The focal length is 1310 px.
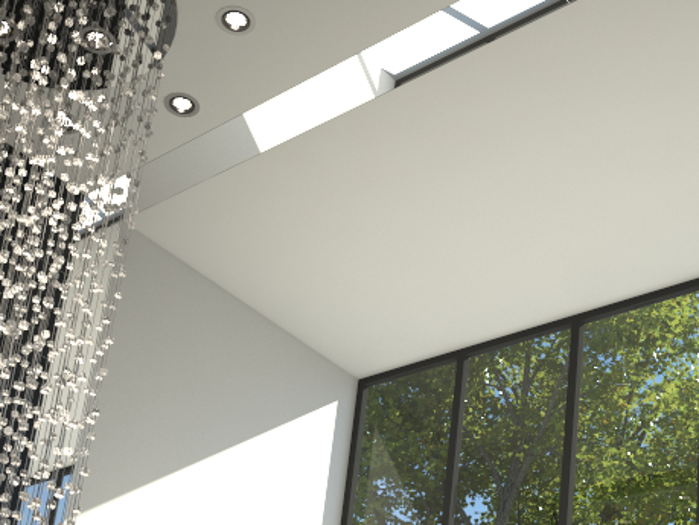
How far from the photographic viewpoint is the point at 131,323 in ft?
26.3

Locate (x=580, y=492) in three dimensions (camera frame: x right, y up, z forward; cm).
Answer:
(139, -136, 790)

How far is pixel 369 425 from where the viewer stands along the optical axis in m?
9.36

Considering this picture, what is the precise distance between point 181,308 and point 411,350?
5.62 feet

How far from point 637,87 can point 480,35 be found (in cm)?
83

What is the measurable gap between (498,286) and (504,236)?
53cm

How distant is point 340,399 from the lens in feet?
30.9

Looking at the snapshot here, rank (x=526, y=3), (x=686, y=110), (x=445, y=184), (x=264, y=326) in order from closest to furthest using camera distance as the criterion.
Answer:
(x=526, y=3) → (x=686, y=110) → (x=445, y=184) → (x=264, y=326)

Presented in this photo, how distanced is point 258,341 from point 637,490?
2698 mm

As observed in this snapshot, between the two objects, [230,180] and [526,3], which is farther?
[230,180]

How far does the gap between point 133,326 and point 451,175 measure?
81.7 inches

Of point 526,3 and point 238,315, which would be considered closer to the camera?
point 526,3

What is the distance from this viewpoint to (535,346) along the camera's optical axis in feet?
28.6

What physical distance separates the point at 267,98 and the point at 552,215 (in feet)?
5.81

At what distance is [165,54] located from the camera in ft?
22.8

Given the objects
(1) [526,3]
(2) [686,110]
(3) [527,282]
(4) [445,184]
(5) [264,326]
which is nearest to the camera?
(1) [526,3]

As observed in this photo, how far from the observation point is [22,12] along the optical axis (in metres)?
6.79

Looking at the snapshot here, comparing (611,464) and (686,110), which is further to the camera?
(611,464)

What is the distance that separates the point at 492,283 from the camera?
841 cm

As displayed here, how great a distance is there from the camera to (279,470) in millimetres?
8679

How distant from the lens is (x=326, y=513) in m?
8.93

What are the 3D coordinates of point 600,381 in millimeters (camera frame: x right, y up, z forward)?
(1532, -733, 8241)

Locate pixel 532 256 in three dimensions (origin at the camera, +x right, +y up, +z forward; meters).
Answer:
(1.07, 0.01, 8.12)
